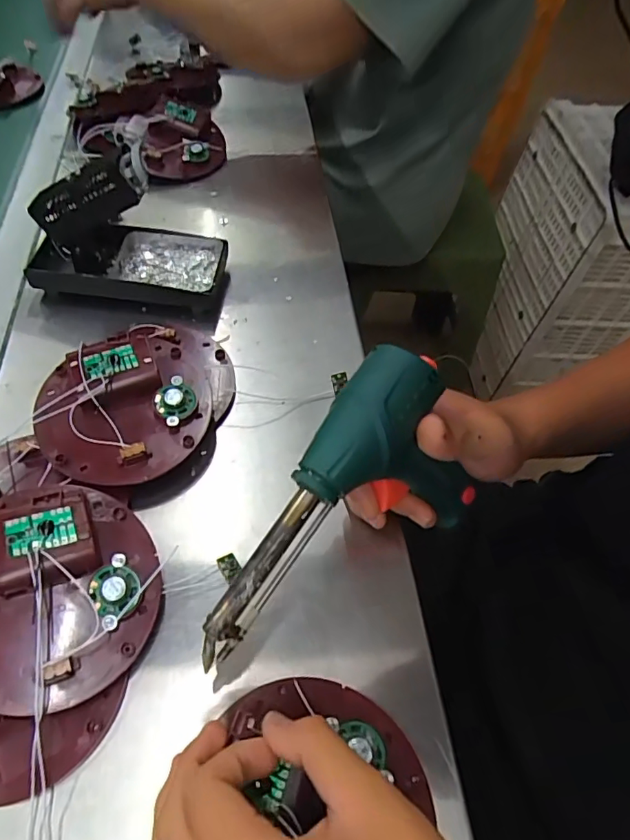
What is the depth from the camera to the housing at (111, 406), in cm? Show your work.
Edges: (33, 411), (212, 411)
Real size parallel to the image plane ≈ 12.8 cm
Size in pixels = 212 − 33 = 179 px
Focal length ≈ 510 px
Distance = focal length × real size ÷ size in pixels = 510 × 12.8 ÷ 179 = 36.5 cm
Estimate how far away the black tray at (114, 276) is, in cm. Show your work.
Edges: (35, 253), (226, 281)
Real size parallel to the image plane ≈ 17.4 cm
Size in pixels = √((226 − 35)² + (281 − 253)²) = 193 px
Distance = focal length × real size ÷ size in pixels = 510 × 17.4 ÷ 193 = 46.0 cm
